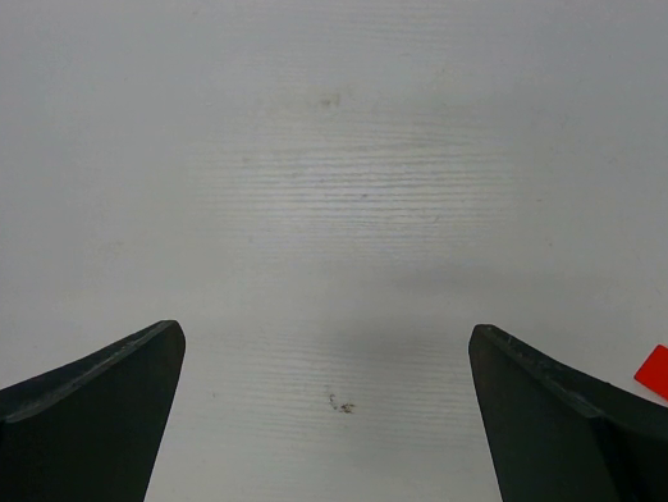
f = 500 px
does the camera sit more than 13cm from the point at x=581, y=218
Yes
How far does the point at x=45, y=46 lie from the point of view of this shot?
32.5cm
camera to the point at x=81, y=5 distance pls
32.1cm
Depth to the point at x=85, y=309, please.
32.4cm
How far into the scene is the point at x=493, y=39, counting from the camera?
29.3cm
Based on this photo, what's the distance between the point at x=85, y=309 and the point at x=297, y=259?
14.4cm
